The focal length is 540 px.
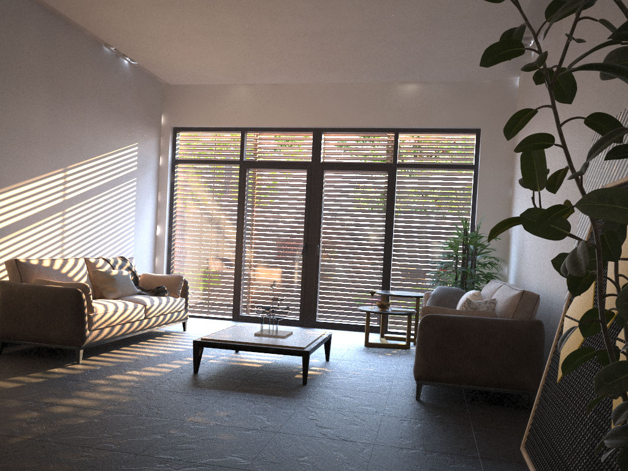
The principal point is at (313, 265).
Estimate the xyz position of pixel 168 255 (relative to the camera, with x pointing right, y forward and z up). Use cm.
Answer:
(-225, 841, 15)

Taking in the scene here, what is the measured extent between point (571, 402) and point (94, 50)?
6.44m

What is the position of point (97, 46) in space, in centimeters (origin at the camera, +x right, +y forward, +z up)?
(-265, 663, 267)

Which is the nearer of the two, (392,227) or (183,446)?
(183,446)

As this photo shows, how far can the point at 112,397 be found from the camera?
3.92 m

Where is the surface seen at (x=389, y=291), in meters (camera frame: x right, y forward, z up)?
(1.02, 7.32, -0.35)

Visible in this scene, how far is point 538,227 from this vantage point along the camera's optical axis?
1.88 meters

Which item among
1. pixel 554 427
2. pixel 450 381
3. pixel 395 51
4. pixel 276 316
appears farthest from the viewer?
pixel 395 51

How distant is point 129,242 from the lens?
758 cm

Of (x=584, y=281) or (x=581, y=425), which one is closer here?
(x=584, y=281)

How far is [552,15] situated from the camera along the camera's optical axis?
196 centimetres

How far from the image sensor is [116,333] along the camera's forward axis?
5.40m

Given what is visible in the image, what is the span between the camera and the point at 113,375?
4.57 metres

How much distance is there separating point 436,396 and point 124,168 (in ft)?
17.1

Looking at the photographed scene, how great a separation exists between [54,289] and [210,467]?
2.91 m

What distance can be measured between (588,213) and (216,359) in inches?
181

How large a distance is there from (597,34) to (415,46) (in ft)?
8.26

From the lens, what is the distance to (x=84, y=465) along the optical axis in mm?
2730

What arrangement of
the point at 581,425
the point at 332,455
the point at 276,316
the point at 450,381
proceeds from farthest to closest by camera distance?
the point at 276,316 > the point at 450,381 > the point at 332,455 > the point at 581,425

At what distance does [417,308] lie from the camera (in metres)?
6.86

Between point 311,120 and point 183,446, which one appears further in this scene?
point 311,120

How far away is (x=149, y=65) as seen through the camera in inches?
278

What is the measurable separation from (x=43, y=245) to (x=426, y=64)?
4.85 metres
